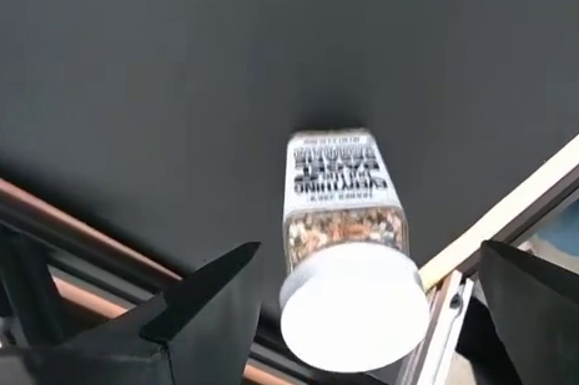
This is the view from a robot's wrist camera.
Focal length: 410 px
Vertical misalignment, gripper frame, to the white-lidded jar at (355, 304): how much and which way? Use centimeters.
About 1.6cm down.
